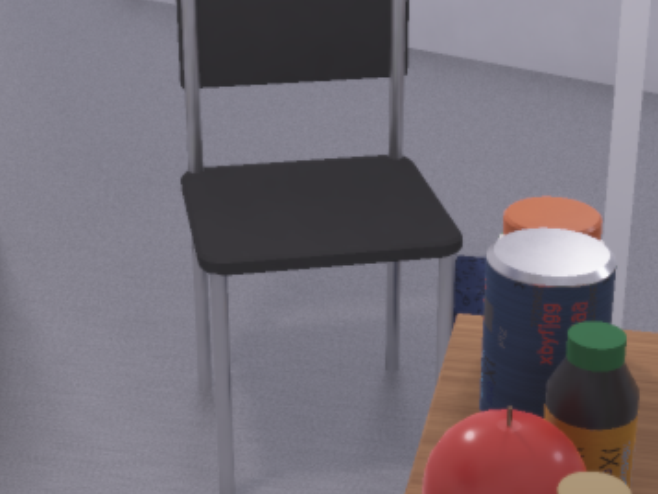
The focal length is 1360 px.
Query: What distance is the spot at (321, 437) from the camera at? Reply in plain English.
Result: From the viewpoint of this photo, the spot at (321, 437) is 99.7 in away.
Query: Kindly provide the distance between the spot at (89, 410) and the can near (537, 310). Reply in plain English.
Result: The can near (537, 310) lies at a distance from the spot at (89, 410) of about 78.0 in.
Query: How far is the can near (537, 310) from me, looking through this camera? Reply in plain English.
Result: The can near (537, 310) lies at roughly 29.6 in from the camera.
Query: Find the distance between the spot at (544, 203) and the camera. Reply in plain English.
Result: Seen from the camera, the spot at (544, 203) lies at a depth of 34.4 in.
